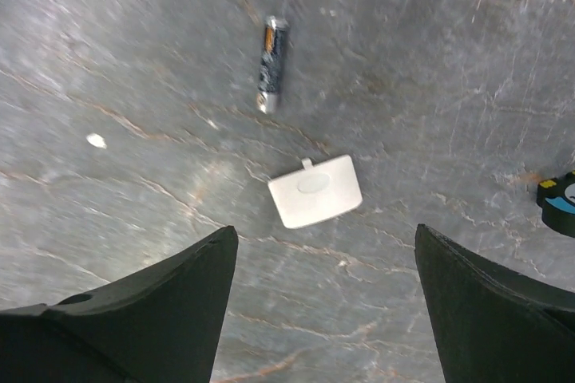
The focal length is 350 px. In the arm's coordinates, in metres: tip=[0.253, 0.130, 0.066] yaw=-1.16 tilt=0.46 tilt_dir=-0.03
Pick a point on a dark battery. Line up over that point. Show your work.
Dark battery: pixel (276, 28)
Where the gripper would land: (305, 181)
Error right in the picture ≈ -0.011 m
Error up in the picture ≈ 0.079 m
Picture right, in the arm's axes = (cos(yaw), sin(yaw)) = (cos(-1.16), sin(-1.16)) = (0.399, -0.917)
Picture up, in the arm's axes = (-sin(yaw), cos(yaw)) = (0.917, 0.399)
Move = error right × picture right + error up × picture up = -0.011 × (0.399, -0.917) + 0.079 × (0.917, 0.399) = (0.068, 0.042) m
New position = tip + move = (0.253, 0.130) + (0.068, 0.042) = (0.321, 0.172) m
Distance to move = √(0.068² + 0.042²) = 0.080 m
Already lined up (within 0.02 m)? 0.080 ≥ 0.02, so no
